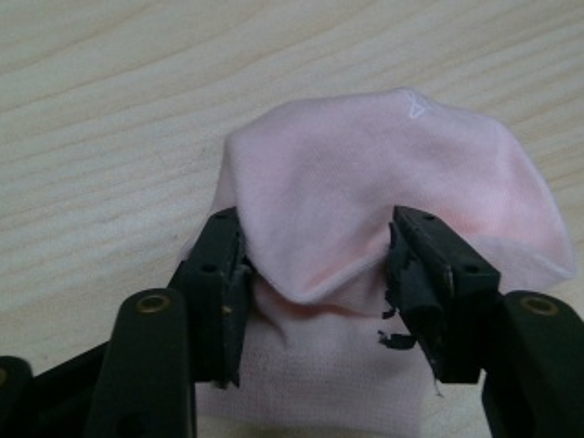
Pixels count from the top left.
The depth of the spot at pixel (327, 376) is 0.088 metres.
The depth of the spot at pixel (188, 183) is 0.118 metres.
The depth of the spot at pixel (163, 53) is 0.128 metres.
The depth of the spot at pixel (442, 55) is 0.133 metres.
